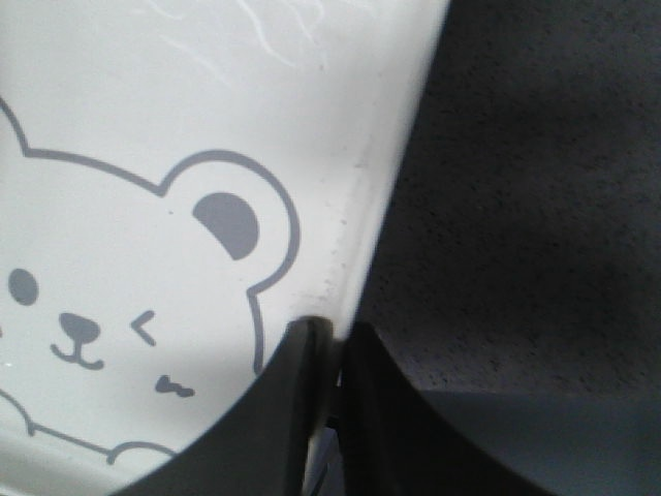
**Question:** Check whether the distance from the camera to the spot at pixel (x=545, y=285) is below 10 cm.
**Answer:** no

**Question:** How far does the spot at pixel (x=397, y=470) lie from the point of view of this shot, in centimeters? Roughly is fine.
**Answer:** 6

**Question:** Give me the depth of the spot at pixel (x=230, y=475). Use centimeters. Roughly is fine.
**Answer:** 6

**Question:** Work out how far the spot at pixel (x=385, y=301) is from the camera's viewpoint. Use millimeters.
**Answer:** 261

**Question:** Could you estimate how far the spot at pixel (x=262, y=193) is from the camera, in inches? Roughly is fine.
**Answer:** 5

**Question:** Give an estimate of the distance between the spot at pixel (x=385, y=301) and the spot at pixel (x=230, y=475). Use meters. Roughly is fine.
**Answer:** 0.20

